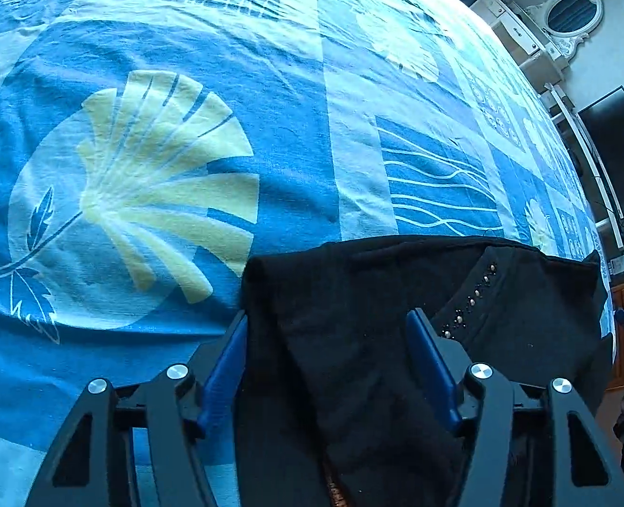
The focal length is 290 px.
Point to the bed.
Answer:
[151,75]

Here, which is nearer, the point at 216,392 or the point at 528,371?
the point at 216,392

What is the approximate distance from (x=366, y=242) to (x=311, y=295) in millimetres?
43

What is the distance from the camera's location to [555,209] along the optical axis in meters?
0.371

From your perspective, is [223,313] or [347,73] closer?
[223,313]

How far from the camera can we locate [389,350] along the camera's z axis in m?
0.130

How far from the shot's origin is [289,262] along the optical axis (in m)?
0.119

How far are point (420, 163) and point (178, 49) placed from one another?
184mm

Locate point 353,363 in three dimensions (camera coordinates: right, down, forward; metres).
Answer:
(0.017, 0.046, 0.116)

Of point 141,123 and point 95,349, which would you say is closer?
point 95,349

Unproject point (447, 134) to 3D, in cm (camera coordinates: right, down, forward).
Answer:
(12.3, -10.8, 23.2)

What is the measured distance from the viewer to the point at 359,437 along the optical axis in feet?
0.345

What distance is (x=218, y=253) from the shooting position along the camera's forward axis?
4.54 inches

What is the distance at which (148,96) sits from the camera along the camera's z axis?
0.117m

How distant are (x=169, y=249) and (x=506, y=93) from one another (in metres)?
0.679

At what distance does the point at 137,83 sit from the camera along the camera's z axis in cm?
11.6

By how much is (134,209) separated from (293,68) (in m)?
0.138

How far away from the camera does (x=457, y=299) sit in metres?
0.158
